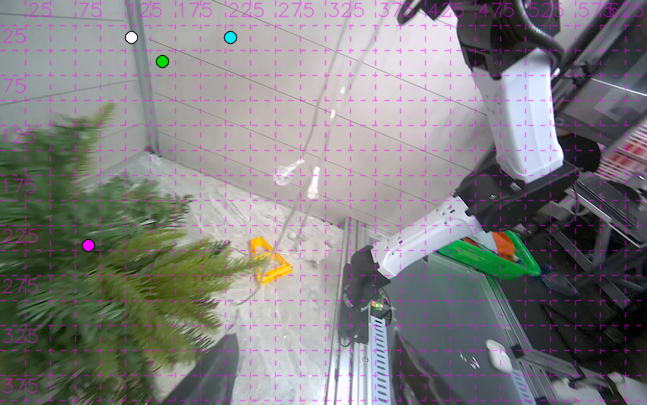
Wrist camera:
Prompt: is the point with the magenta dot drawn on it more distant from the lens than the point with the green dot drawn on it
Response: no

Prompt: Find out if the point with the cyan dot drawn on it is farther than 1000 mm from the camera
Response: no

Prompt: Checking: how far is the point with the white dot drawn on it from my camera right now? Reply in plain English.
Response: Depth: 601 mm.

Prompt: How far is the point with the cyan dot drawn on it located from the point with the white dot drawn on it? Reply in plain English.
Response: The distance is about 271 mm.

